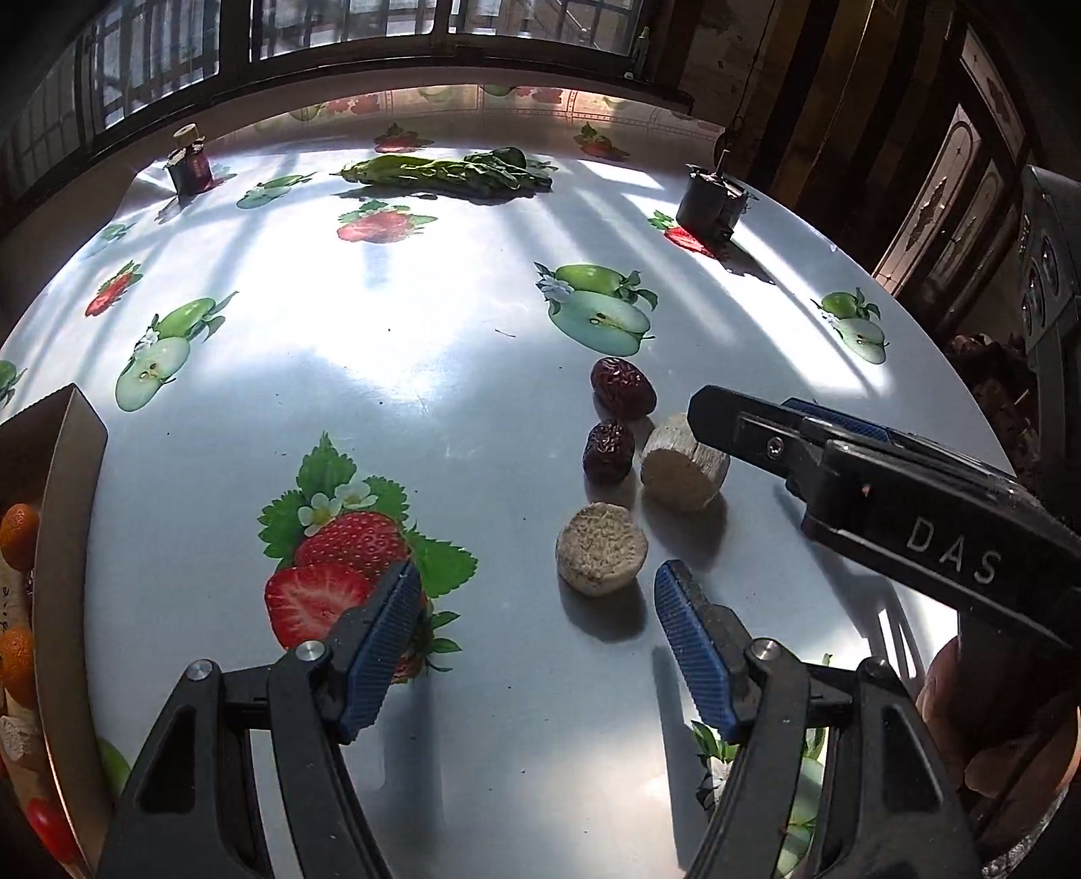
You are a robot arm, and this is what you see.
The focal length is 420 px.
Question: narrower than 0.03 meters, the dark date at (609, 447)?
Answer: Yes

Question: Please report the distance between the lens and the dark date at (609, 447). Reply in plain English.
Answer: Around 0.153 meters.

